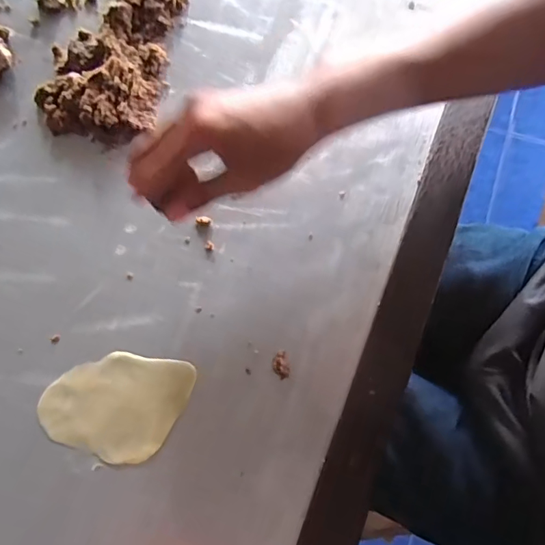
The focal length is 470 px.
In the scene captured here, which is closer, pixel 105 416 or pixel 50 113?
pixel 105 416

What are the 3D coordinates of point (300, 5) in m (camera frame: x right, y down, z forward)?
(0.024, -0.227, 0.424)

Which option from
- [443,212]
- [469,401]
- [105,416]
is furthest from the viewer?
[469,401]

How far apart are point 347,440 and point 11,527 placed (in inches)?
10.07

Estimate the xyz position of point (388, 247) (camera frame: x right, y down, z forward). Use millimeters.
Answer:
(87, -17, 350)

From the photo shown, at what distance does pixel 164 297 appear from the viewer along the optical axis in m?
0.346

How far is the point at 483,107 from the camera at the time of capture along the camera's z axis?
0.369m

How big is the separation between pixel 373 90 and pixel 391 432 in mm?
266

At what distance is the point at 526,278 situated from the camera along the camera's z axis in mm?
417

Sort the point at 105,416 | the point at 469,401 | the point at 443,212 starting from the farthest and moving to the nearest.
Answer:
the point at 469,401, the point at 443,212, the point at 105,416

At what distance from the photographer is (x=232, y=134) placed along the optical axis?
0.278 metres

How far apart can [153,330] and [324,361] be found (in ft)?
0.411

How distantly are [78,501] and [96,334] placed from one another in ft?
0.376

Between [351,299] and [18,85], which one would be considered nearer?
[351,299]

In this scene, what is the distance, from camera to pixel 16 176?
379 mm

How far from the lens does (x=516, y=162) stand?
1.145 m

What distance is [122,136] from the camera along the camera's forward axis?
0.386m

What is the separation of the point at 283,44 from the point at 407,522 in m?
0.435

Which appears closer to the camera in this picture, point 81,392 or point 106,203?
point 81,392

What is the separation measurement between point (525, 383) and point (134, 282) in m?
0.331

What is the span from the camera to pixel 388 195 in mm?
363

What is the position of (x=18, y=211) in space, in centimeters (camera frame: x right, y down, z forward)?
(-19.5, -4.5, 36.9)

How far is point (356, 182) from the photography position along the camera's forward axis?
36.7 cm
